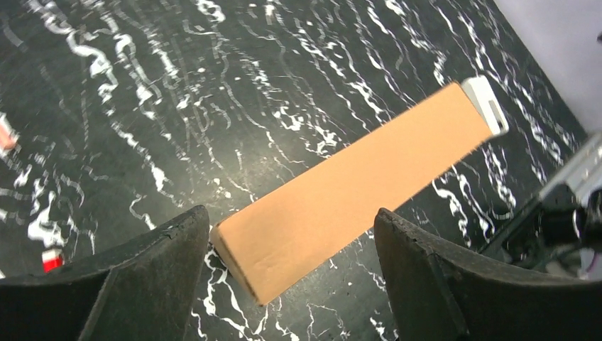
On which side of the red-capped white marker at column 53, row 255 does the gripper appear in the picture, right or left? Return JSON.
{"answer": "right"}
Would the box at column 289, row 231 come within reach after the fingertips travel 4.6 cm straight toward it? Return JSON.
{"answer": false}
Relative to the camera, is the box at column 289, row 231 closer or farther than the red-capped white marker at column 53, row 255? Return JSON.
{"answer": "closer"}
